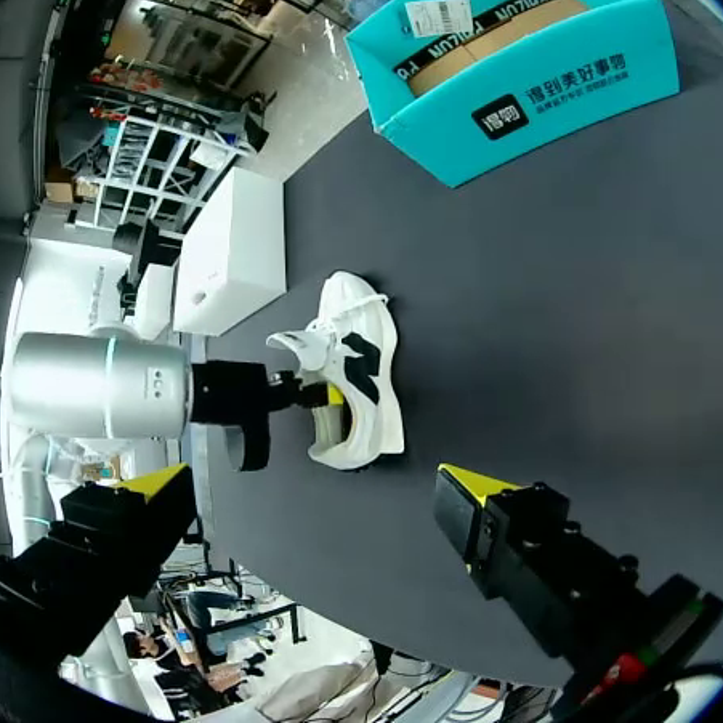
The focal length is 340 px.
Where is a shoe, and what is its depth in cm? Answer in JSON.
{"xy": [343, 350], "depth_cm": 42.0}
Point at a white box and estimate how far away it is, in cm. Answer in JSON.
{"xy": [233, 249], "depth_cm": 63.3}
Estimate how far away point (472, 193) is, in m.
0.379
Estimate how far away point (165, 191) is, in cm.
382.8
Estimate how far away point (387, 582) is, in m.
0.412
